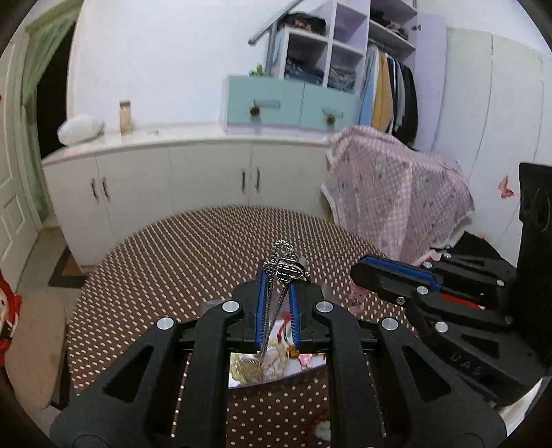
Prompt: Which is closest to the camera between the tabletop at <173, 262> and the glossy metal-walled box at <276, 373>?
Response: glossy metal-walled box

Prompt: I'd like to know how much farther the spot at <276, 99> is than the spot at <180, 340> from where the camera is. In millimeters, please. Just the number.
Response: 858

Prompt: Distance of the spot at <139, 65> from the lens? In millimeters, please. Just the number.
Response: 838

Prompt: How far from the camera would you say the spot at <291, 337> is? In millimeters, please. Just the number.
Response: 225

